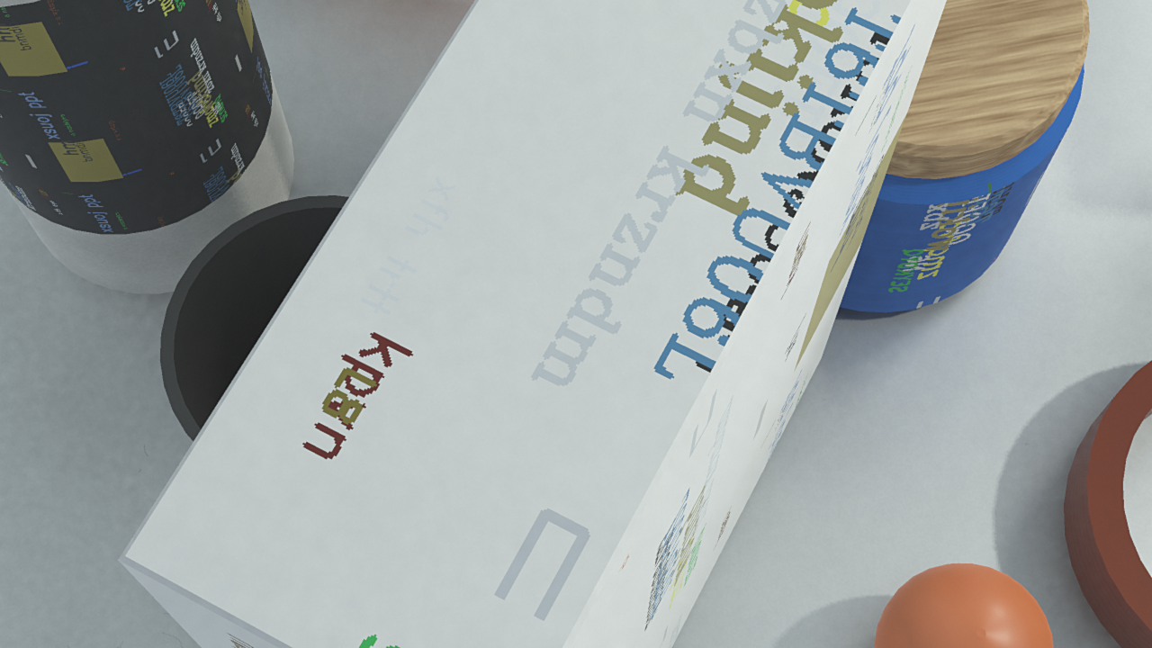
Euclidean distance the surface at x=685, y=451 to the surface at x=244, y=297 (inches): 8
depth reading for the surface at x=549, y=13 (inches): 11
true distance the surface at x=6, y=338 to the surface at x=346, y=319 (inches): 11
